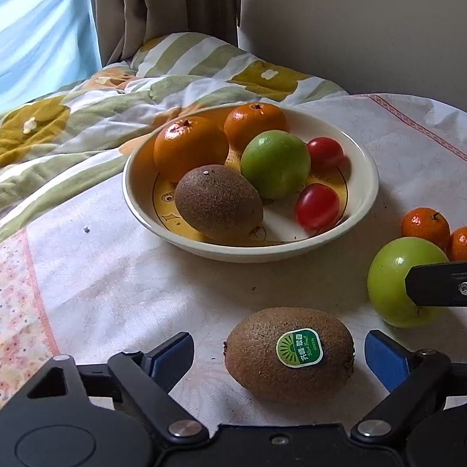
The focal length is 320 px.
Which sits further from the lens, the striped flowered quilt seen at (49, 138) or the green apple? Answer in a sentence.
Between the green apple and the striped flowered quilt, the greater distance from the camera belongs to the striped flowered quilt.
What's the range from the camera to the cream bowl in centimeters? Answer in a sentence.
By my estimate, the cream bowl is 20.8 cm from the camera.
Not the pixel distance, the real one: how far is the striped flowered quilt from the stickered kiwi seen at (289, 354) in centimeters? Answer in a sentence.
The distance of the striped flowered quilt from the stickered kiwi is about 79.1 cm.
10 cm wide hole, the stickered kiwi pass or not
yes
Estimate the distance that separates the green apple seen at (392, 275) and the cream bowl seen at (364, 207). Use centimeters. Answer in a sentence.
A string stretched from the green apple to the cream bowl would measure 6.0 cm.
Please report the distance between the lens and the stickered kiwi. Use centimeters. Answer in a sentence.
The stickered kiwi sits 14.2 cm from the camera.
